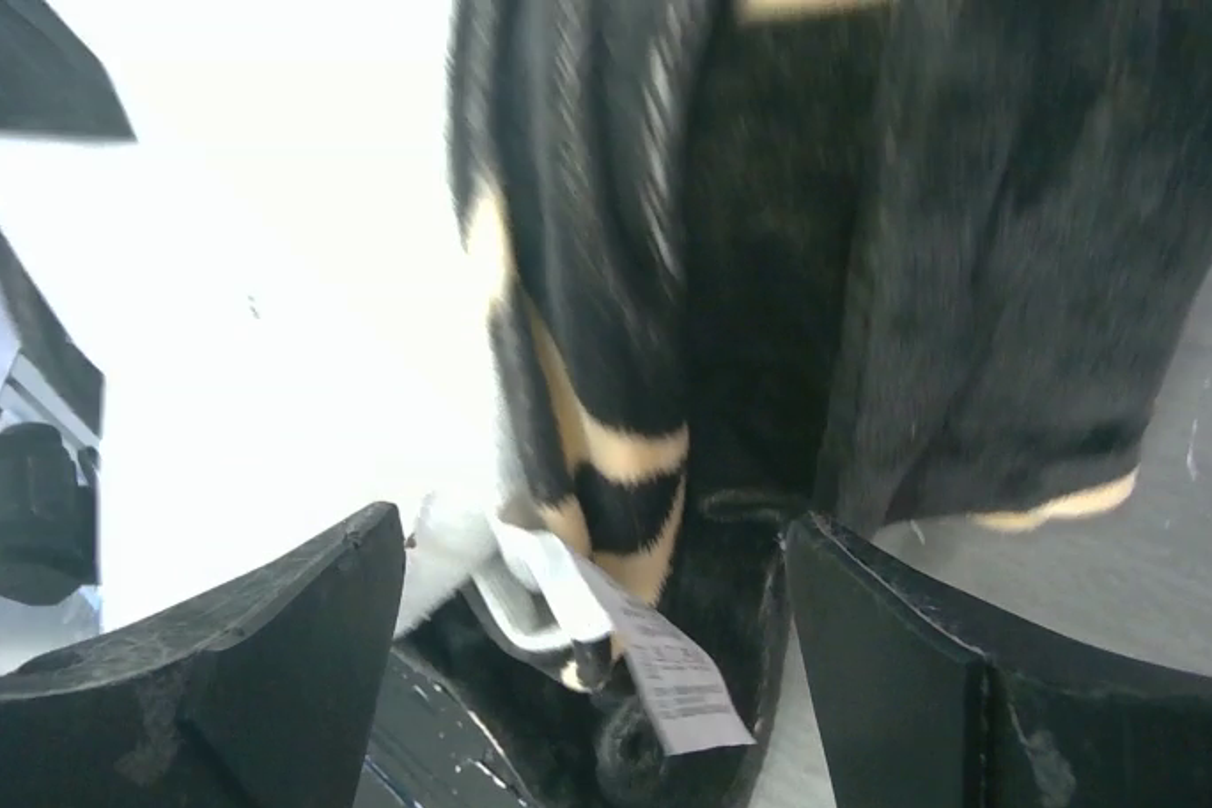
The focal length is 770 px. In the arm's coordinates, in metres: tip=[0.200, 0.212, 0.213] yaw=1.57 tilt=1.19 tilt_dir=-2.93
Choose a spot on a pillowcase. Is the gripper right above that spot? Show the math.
Pillowcase: at (929, 266)
Going straight down, the gripper lands at: (824, 587)
Offset right in the image ~ 0.065 m
Offset up in the image ~ 0.045 m
Image right, in the arm's axes = (cos(yaw), sin(yaw)) = (cos(1.57), sin(1.57)) = (0.001, 1.000)
Image up, in the arm's axes = (-sin(yaw), cos(yaw)) = (-1.000, 0.001)
Move = offset right * image right + offset up * image up = 0.065 * (0.001, 1.000) + 0.045 * (-1.000, 0.001) = (-0.045, 0.065) m
Target = tip + move = (0.200, 0.212) + (-0.045, 0.065) = (0.155, 0.277) m
Distance to move = sqrt((-0.045)**2 + 0.065**2) = 0.079 m
Lined up (within 0.02 m)? 0.079 >= 0.02, so no
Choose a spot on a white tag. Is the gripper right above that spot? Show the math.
White tag: at (663, 665)
Going straight down, the gripper lands at: (824, 587)
Offset right in the image ~ -0.001 m
Offset up in the image ~ -0.027 m
Image right, in the arm's axes = (cos(yaw), sin(yaw)) = (cos(1.57), sin(1.57)) = (0.001, 1.000)
Image up, in the arm's axes = (-sin(yaw), cos(yaw)) = (-1.000, 0.001)
Move = offset right * image right + offset up * image up = -0.001 * (0.001, 1.000) + (-0.027) * (-1.000, 0.001) = (0.027, -0.001) m
Target = tip + move = (0.200, 0.212) + (0.027, -0.001) = (0.227, 0.211) m
Distance to move = sqrt(0.027**2 + (-0.001)**2) = 0.027 m
Lined up (within 0.02 m)? 0.027 >= 0.02, so no
